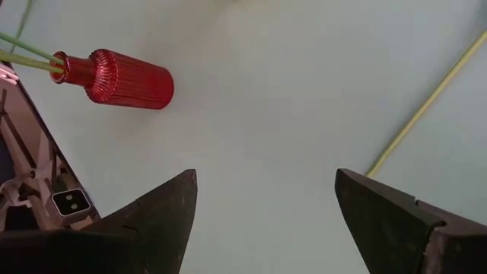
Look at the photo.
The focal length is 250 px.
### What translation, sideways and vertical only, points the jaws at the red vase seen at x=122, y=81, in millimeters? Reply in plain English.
Shift it 142 millimetres to the left and 20 millimetres up.

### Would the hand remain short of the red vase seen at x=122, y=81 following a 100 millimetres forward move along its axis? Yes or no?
yes

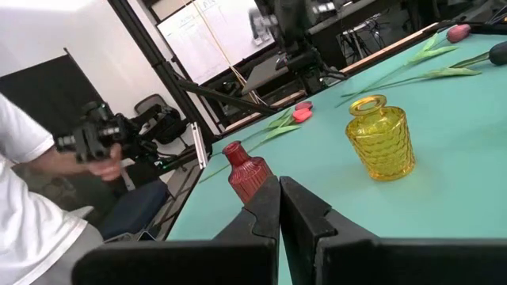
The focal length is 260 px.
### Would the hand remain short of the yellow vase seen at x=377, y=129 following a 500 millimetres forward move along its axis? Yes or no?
no

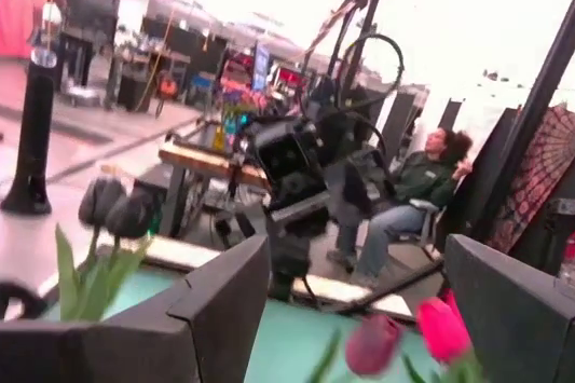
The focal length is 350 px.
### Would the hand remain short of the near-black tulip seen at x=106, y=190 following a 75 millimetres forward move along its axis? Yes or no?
yes

